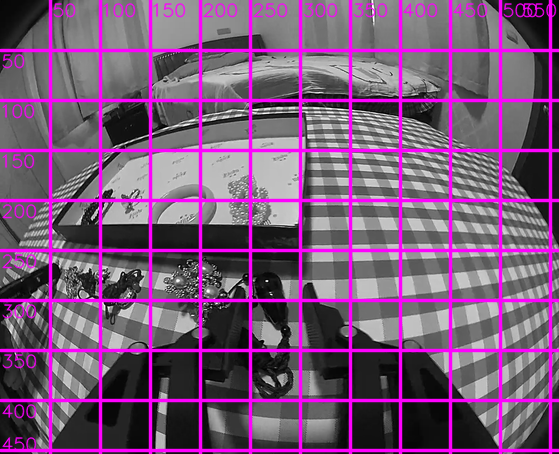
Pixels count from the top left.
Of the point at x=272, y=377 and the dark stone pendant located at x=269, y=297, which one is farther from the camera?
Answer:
The dark stone pendant located at x=269, y=297.
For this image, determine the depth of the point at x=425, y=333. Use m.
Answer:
0.098 meters.
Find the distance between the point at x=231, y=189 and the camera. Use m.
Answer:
0.181 meters.
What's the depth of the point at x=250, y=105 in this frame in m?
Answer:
0.466 meters.
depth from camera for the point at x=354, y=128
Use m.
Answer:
0.279 meters.
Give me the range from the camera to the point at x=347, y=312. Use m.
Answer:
0.118 meters.
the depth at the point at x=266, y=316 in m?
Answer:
0.123 meters.
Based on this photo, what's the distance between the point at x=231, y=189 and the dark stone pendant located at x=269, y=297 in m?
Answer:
0.103 meters.
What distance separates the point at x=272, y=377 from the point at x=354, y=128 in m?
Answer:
0.329 meters.
